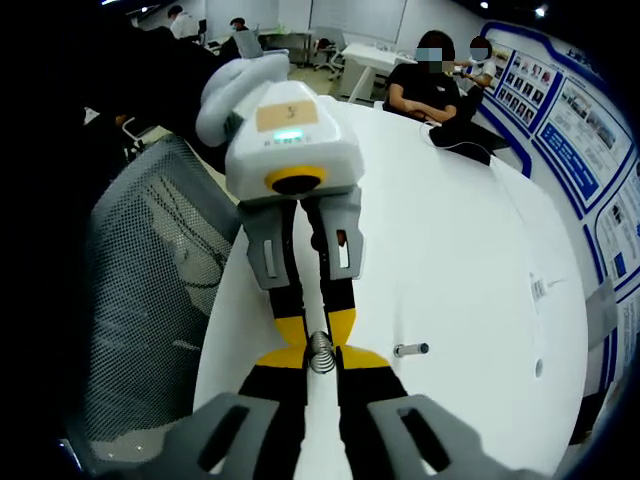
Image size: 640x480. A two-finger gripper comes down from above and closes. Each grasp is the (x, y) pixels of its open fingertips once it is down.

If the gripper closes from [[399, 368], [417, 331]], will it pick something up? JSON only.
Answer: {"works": true}

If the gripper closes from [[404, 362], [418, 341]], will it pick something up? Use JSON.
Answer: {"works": true}

